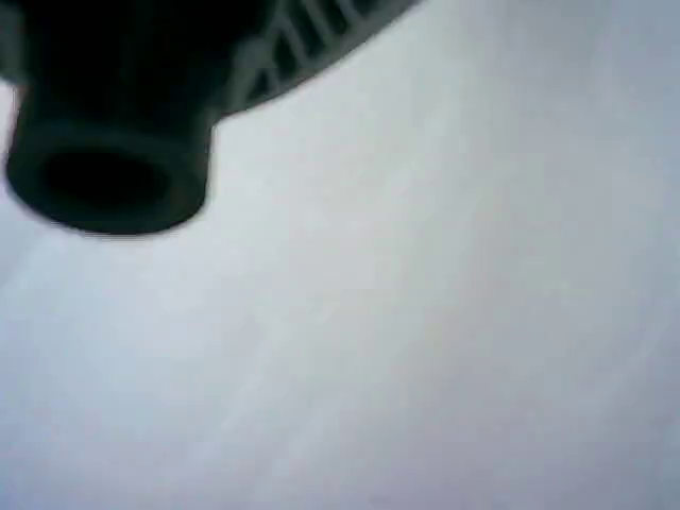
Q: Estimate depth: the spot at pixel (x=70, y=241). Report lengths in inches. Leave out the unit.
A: 9.6
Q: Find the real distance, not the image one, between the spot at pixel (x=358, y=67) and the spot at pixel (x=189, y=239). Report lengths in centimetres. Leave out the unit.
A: 12.0
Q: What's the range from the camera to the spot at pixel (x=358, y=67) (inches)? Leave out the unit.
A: 9.2
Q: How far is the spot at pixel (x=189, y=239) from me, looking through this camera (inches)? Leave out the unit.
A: 9.7
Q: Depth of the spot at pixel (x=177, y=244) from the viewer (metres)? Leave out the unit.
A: 0.246
